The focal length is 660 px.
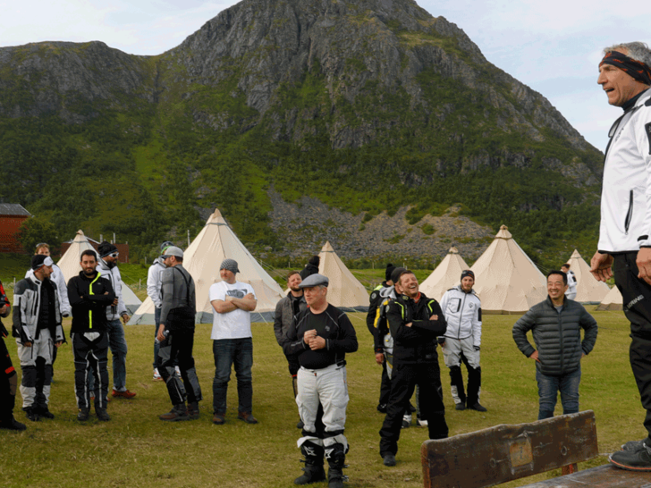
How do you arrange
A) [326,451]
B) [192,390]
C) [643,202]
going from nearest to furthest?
[643,202] → [326,451] → [192,390]

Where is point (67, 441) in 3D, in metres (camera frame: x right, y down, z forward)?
(-2.92, 2.25, 7.20)

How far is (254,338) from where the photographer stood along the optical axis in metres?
18.1

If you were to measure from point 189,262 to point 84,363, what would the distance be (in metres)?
11.8

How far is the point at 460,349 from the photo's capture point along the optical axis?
10029mm

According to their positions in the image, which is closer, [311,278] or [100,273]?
[311,278]

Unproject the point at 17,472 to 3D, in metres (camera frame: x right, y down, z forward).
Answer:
(-2.96, 2.20, 6.06)

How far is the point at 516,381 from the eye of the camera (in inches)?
498

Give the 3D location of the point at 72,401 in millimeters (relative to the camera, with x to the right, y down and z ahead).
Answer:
(-3664, 2295, 9222)

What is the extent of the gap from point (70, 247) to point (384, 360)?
20.1 meters

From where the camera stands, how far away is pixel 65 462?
21.2ft

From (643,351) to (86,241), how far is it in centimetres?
2428

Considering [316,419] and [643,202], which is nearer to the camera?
[643,202]

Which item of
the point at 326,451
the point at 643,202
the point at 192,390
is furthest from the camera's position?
the point at 192,390

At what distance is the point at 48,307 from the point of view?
813 cm

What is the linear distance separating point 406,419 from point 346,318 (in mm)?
3153

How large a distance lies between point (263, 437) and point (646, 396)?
533 cm

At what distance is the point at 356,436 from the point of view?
808 cm

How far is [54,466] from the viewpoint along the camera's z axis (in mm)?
6328

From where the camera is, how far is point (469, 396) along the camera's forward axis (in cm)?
1006

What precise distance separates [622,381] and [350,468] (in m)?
7.70

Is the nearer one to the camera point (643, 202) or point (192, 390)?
point (643, 202)

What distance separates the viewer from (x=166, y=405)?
9.41 metres
